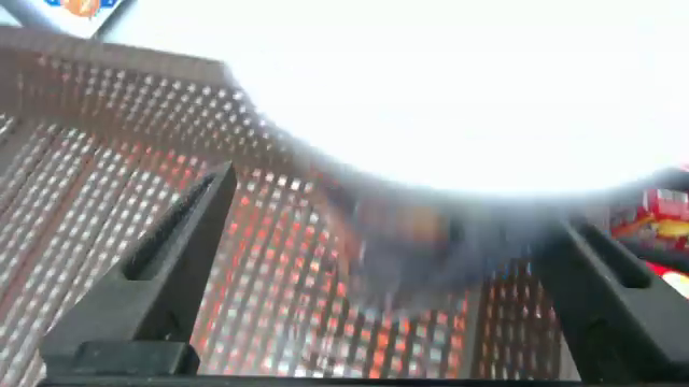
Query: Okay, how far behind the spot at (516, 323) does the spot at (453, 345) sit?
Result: 3.3 centimetres
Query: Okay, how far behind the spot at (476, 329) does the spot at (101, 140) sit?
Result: 7.9 centimetres
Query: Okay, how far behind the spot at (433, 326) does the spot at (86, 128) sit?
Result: 6.9 centimetres
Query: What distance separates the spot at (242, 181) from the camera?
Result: 28.9 centimetres
